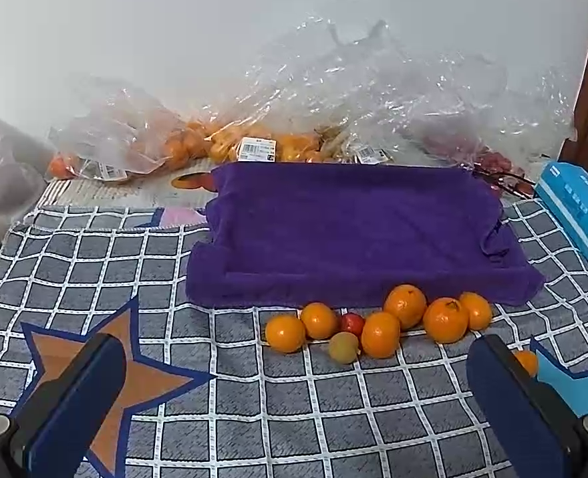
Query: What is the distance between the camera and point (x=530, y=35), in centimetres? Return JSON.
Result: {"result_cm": 57.6}
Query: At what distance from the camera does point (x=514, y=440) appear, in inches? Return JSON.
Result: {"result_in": 3.0}
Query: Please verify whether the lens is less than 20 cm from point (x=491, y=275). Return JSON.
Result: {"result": false}
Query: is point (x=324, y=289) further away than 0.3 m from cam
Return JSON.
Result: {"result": true}
